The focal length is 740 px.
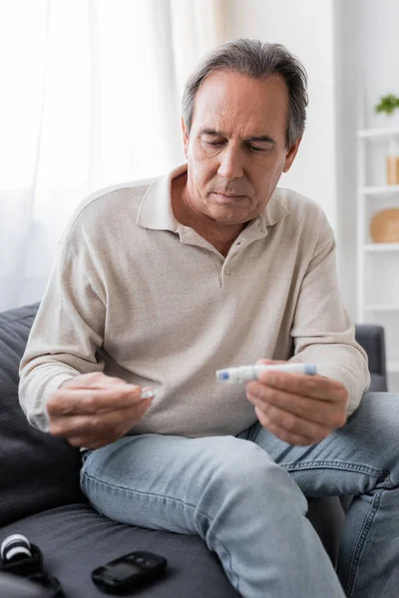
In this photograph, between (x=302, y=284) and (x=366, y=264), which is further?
(x=366, y=264)

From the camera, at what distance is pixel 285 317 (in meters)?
1.49

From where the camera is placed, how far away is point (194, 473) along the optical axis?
3.69ft

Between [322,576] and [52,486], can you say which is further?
[52,486]

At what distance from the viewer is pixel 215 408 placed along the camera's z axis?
1.36 metres

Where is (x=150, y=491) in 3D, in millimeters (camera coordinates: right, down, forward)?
(-80, 311, 1189)

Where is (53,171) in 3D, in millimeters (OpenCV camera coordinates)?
(-402, -350, 2029)

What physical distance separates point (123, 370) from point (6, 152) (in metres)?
0.73

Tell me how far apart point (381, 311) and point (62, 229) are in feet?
7.04

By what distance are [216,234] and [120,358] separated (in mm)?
311

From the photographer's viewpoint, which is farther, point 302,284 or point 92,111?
point 92,111

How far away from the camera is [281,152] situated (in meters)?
1.42

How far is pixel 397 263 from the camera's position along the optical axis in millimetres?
3719

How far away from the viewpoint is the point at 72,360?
50.8 inches

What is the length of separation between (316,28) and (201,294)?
2296mm

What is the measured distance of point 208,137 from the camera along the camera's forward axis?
1344mm

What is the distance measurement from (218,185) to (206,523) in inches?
23.6

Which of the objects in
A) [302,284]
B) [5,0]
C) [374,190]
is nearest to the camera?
[302,284]

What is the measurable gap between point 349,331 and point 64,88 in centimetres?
110

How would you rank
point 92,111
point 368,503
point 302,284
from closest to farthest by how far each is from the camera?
1. point 368,503
2. point 302,284
3. point 92,111

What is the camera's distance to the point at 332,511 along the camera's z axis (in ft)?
5.03

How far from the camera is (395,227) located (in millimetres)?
3609

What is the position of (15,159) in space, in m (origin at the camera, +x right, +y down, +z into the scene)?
(-0.46, -0.35, 1.84)
